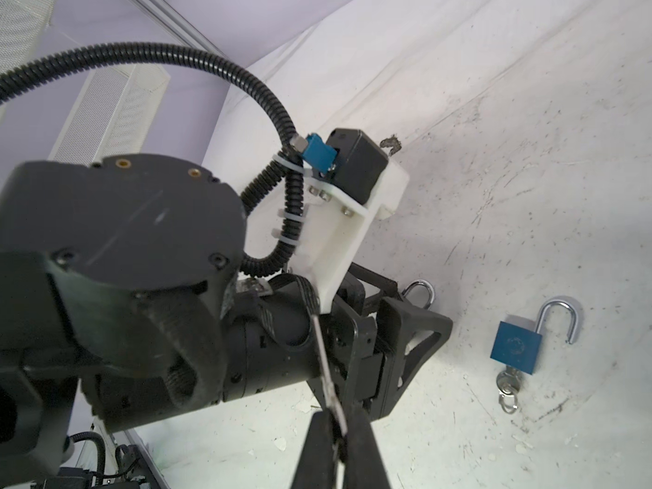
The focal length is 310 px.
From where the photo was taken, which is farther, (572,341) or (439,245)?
(439,245)

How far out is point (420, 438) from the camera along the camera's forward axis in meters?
0.226

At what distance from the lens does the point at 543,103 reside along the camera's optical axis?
0.800ft

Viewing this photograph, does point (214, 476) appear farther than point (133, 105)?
No

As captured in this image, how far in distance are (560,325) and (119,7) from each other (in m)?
0.871

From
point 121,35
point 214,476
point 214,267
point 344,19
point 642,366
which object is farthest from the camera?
point 121,35

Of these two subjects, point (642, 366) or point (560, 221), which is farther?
point (560, 221)

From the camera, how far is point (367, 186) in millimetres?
169

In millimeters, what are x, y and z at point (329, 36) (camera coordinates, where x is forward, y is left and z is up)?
(517, -6, 321)

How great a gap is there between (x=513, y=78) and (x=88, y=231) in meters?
0.320

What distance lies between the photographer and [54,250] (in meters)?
0.084

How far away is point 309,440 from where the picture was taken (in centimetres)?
7.9

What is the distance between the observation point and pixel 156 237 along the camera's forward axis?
0.314 ft

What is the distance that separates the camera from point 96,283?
0.270 feet

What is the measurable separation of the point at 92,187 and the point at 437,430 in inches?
9.41

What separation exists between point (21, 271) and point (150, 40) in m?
0.786

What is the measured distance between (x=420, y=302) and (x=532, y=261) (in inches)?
3.40

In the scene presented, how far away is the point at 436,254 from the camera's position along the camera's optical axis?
0.865 ft

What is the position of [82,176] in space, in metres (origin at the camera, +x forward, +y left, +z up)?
(0.100, 0.075, 0.020)

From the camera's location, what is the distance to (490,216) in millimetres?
243

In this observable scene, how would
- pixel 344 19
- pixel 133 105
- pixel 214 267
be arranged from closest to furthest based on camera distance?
pixel 214 267
pixel 344 19
pixel 133 105

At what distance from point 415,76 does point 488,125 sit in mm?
122

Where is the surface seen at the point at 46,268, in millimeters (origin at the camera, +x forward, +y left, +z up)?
(84, 73, -6)
